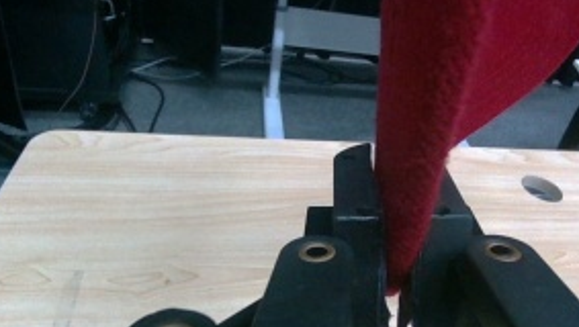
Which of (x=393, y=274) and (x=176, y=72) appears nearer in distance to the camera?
(x=393, y=274)

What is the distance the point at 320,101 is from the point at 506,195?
1.383 meters

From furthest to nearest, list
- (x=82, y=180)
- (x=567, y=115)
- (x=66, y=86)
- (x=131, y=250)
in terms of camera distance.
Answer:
(x=567, y=115), (x=66, y=86), (x=82, y=180), (x=131, y=250)

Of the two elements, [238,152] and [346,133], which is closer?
[238,152]

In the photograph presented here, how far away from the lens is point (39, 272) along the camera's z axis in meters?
0.333

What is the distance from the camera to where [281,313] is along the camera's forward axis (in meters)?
0.061

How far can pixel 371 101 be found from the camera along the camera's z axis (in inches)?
74.26

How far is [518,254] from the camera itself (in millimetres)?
69

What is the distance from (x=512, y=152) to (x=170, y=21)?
1515mm

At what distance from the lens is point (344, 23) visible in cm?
165.1

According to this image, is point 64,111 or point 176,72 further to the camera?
point 176,72

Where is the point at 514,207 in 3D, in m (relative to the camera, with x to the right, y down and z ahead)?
(0.247, 0.048, 0.461)

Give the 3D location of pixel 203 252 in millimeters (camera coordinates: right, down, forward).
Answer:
(-67, 71, 364)

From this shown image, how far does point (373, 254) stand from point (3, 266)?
0.338 metres

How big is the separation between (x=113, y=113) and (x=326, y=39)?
789 mm

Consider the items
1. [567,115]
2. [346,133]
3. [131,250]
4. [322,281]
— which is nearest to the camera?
[322,281]

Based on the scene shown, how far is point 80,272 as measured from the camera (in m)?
0.337

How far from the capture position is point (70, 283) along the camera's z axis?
0.329 metres

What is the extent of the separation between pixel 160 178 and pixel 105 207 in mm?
57

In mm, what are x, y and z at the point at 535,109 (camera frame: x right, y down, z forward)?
(1212, -269, 2065)

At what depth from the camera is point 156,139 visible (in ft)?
1.585

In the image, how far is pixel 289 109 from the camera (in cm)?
173.8

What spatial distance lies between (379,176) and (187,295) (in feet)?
0.908
